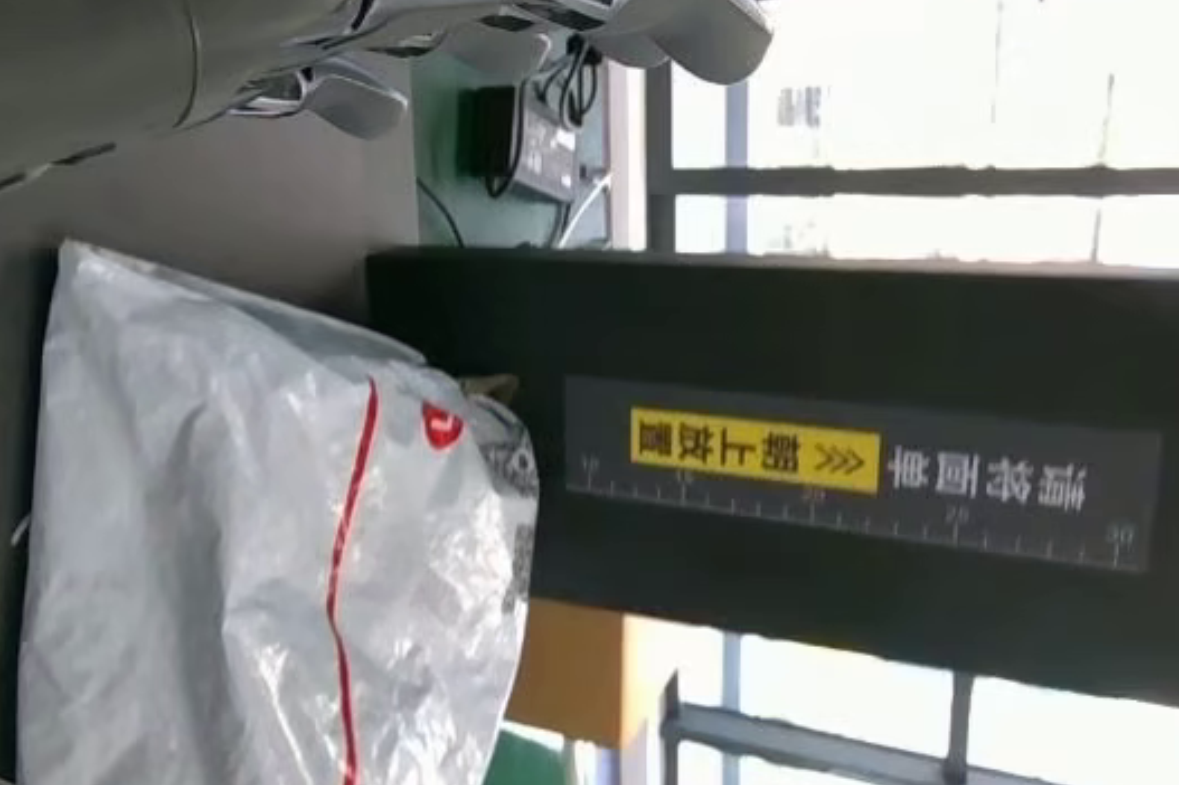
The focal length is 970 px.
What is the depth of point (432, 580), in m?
0.333
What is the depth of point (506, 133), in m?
0.566
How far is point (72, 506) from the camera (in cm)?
26.9
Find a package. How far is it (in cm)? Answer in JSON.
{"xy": [285, 511], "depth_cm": 29.0}
